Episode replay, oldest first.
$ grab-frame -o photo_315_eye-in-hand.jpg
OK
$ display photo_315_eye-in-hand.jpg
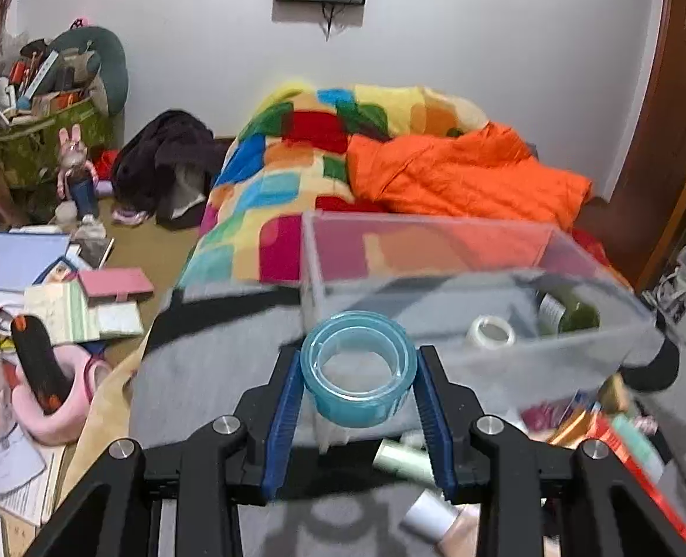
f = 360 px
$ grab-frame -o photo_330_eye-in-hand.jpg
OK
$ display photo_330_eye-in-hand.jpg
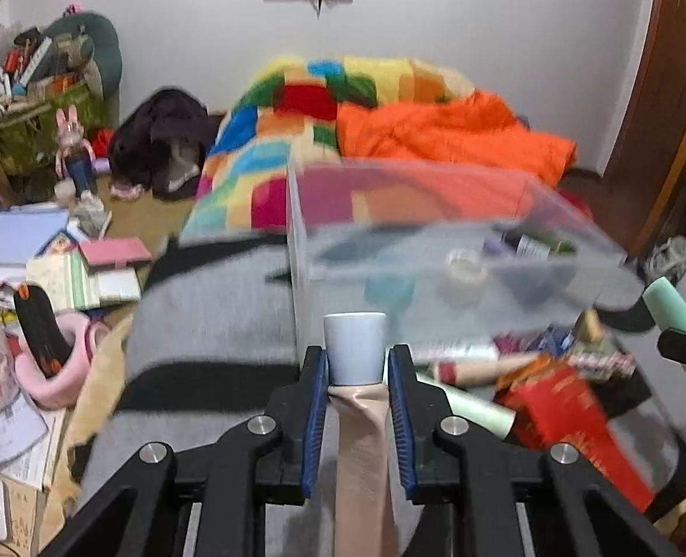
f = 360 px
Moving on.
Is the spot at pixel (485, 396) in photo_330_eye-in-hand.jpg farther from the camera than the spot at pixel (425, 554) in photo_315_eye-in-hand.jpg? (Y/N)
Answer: Y
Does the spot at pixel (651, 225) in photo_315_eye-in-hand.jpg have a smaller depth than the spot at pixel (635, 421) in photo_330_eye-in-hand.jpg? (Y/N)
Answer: N
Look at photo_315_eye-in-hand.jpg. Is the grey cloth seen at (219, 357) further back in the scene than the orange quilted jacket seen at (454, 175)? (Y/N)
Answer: N
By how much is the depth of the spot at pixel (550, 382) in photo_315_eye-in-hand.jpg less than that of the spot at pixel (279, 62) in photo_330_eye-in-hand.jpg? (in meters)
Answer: 1.277 metres
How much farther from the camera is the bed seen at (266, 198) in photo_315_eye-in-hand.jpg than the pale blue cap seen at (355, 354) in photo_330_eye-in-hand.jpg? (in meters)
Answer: 0.538 metres
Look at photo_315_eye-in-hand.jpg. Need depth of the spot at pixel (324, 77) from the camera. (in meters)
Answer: 1.521 metres
